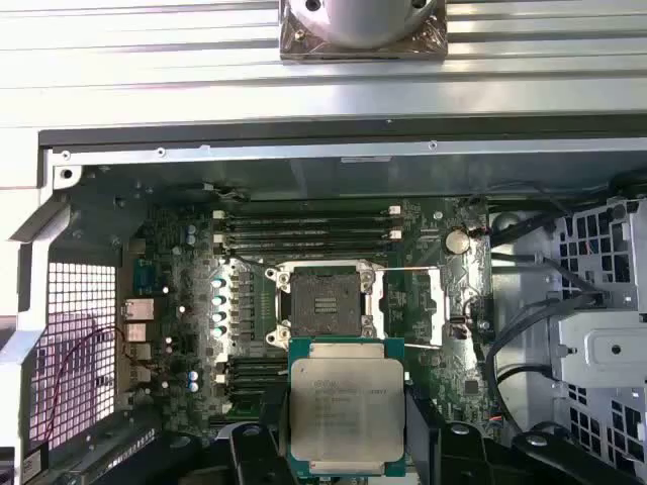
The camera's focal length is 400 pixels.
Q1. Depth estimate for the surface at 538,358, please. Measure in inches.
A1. 13.7 inches

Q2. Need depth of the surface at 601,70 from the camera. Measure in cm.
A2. 37.7 centimeters

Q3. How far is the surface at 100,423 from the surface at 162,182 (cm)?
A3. 17.9 centimeters

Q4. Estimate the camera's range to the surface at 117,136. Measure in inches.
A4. 8.0 inches

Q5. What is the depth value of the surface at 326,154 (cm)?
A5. 20.2 centimeters

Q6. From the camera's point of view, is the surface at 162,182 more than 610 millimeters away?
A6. no

